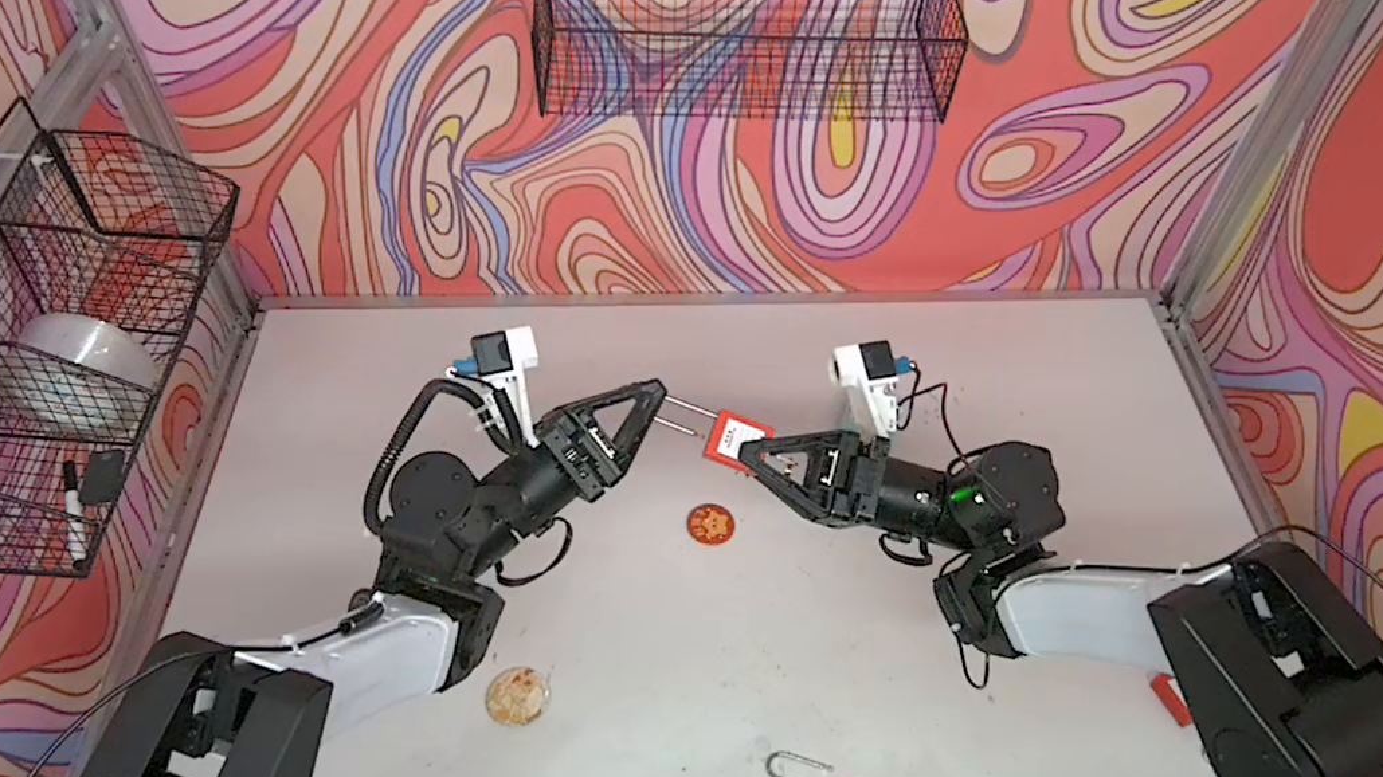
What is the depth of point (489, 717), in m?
0.89
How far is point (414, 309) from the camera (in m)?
1.27
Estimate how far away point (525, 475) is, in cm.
72.6
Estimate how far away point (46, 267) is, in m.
0.78
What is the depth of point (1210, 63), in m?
1.05
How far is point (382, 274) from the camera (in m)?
1.24
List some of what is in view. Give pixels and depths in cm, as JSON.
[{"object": "beige round badge", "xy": [516, 697], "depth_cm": 89.8}, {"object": "back black wire basket", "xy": [807, 6], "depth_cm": 100.4}, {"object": "red star badge", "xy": [712, 525], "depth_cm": 102.3}]
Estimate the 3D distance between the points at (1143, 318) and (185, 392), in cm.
117.2
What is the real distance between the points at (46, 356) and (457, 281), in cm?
59.8
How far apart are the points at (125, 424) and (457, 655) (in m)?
0.32
